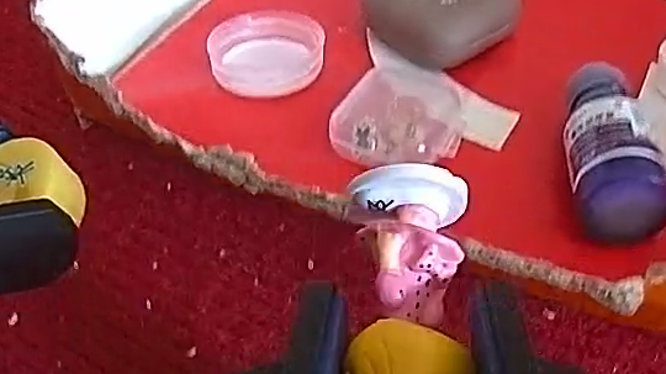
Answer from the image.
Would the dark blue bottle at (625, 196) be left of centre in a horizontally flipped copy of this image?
Yes
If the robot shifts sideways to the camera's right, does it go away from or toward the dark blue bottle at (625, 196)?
Toward
